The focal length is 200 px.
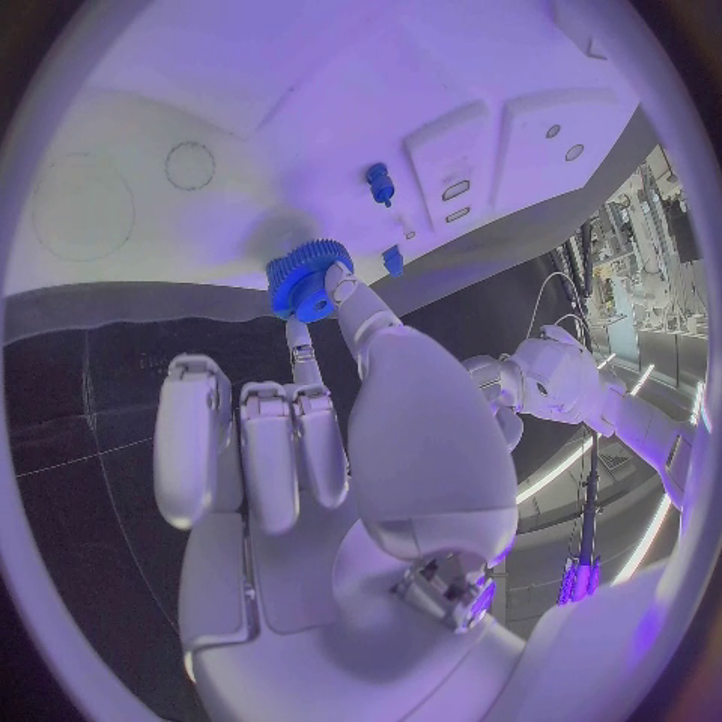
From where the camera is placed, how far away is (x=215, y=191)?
7.5 centimetres

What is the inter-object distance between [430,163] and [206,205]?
0.131m

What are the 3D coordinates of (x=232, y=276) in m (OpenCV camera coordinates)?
(-0.104, -0.058, 0.149)

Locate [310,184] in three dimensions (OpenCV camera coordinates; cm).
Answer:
(-2.5, -8.2, 9.9)

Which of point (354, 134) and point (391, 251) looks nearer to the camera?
point (354, 134)

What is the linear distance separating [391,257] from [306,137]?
147 mm

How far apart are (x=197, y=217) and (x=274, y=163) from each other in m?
0.050

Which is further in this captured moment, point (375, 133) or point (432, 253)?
point (432, 253)

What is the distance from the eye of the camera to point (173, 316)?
157 mm

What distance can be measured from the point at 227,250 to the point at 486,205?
230 millimetres

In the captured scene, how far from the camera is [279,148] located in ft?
0.233

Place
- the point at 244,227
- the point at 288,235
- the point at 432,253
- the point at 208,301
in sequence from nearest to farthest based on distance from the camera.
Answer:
the point at 244,227, the point at 288,235, the point at 208,301, the point at 432,253

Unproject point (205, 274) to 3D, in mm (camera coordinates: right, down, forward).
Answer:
(-117, -54, 129)

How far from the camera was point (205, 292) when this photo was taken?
150 mm

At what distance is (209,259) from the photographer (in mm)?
117

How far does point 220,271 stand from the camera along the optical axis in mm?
135

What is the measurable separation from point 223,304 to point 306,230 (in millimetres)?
117

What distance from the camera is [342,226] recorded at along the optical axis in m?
0.148

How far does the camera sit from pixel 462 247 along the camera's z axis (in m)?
0.258

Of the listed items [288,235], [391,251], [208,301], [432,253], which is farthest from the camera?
[432,253]

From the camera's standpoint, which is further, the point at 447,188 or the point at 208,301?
the point at 208,301

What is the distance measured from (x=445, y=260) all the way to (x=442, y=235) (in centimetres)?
10.2

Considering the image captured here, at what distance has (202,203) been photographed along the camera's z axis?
0.251ft
